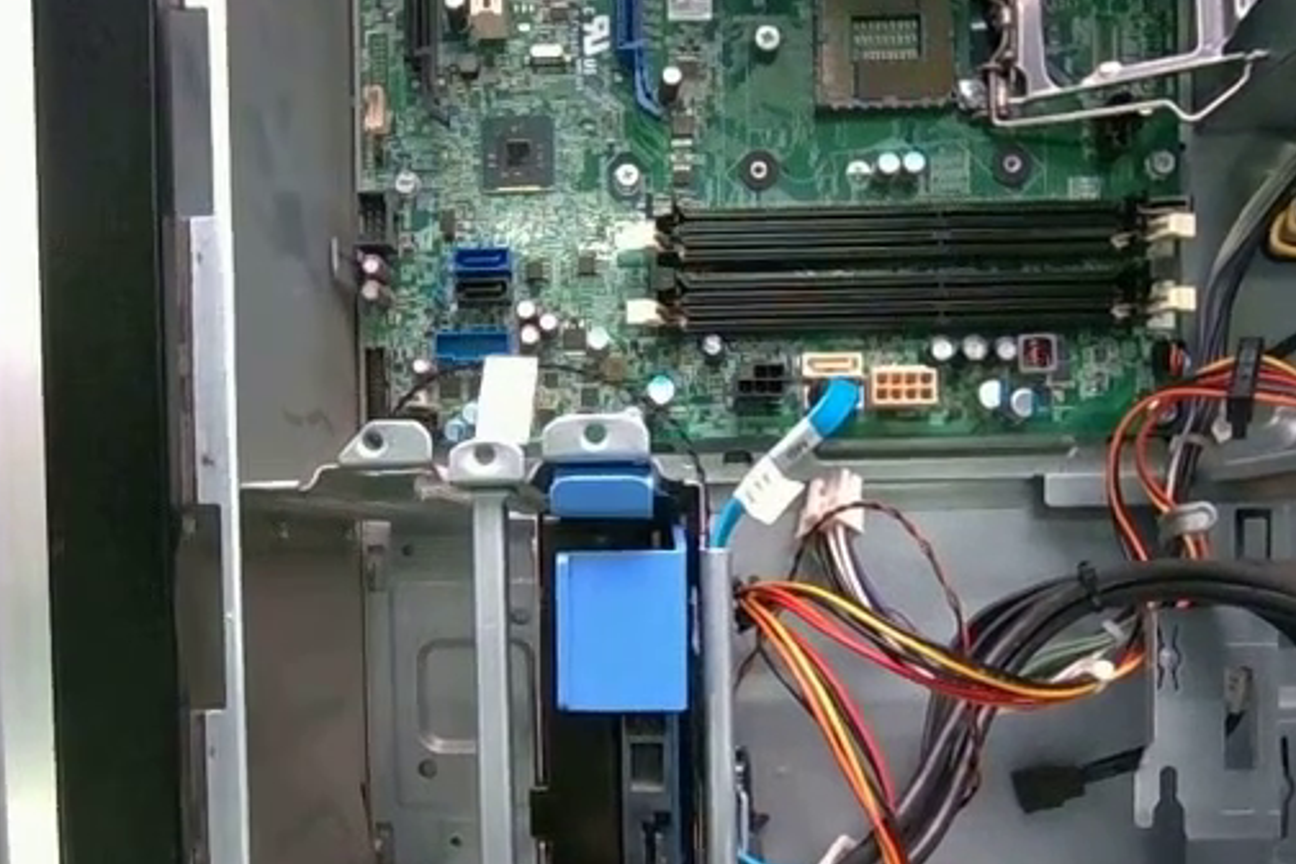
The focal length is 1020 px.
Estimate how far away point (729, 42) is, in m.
0.304
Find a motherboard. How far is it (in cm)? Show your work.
Position in the image: (705, 176)
Edges: (358, 194), (1176, 194)
Apparent span = 1176 - 358 = 818 px
Physical span ≈ 24.3 cm
Distance from the camera = focal length × physical span / apparent span = 1020 × 24.3 / 818 = 30.3 cm
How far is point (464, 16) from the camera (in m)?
0.300
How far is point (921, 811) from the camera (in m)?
0.251
